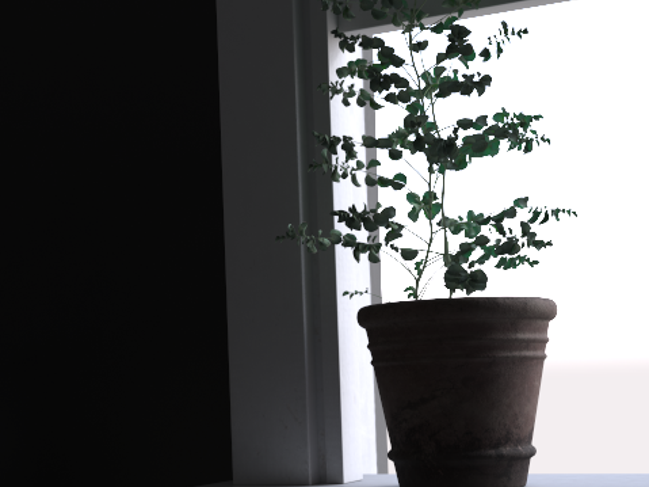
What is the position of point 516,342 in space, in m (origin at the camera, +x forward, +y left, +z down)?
(2.11, -0.34, 0.17)

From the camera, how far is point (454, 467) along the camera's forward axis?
6.90 feet

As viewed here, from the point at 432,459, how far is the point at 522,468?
6.9 inches

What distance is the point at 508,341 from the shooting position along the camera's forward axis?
2103 millimetres

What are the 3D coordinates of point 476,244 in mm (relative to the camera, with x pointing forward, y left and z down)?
(2163, -271, 4)

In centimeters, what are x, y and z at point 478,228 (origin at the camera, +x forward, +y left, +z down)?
(245, -31, -3)

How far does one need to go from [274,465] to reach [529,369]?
1.94ft

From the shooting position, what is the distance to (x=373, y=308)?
2.17m

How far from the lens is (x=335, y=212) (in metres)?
2.08

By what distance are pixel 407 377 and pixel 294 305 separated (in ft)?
1.26

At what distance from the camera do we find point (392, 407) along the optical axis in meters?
2.18

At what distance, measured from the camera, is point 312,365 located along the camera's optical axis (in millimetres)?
2438

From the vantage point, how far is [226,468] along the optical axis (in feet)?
8.61

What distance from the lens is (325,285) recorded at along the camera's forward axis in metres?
2.44

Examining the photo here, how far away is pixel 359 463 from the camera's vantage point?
2.46m
